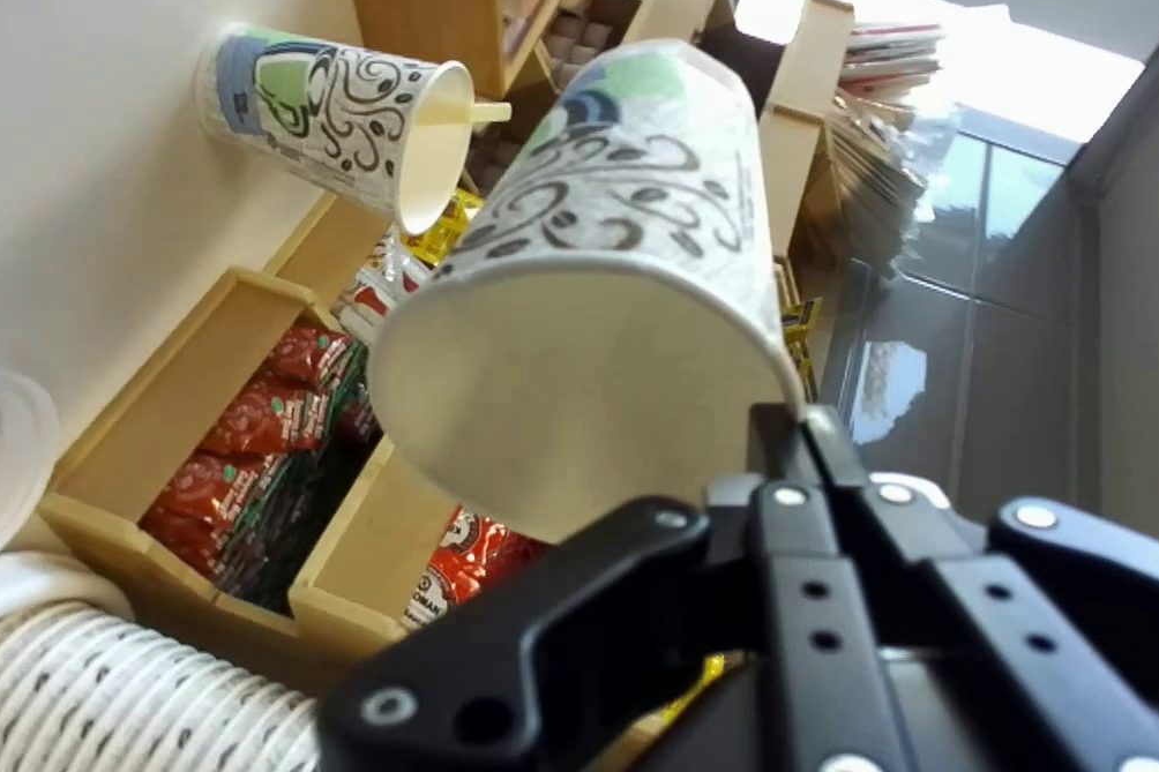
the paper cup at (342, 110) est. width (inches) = 2.6
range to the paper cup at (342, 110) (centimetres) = 38.7
